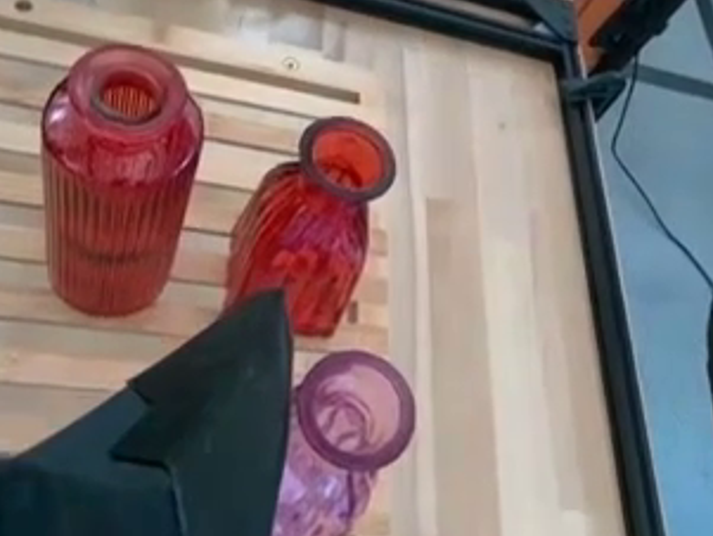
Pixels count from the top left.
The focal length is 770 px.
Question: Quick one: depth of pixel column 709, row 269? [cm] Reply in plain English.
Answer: Estimated at 182.3 cm.

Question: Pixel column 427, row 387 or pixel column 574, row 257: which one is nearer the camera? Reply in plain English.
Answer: It looks like pixel column 427, row 387 is nearer.

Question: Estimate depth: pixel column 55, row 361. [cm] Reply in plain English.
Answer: Roughly 33.4 cm from the viewpoint.

